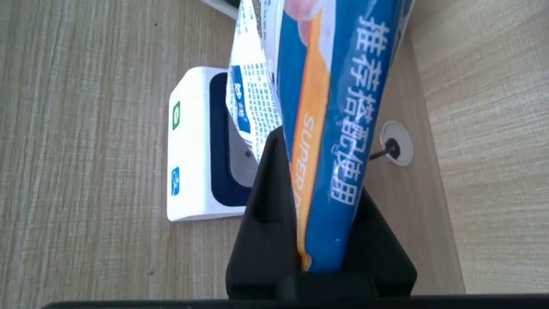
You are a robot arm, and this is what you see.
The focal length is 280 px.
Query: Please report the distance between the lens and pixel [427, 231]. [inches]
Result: Approx. 12.9 in.
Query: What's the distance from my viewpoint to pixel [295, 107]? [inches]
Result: Approx. 2.4 in.
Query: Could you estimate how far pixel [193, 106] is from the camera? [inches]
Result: Approx. 7.0 in.
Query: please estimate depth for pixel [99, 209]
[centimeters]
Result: Approx. 17.5 cm.
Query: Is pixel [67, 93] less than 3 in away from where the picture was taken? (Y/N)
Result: N.
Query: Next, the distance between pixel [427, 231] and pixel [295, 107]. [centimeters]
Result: Approx. 33.5 cm.
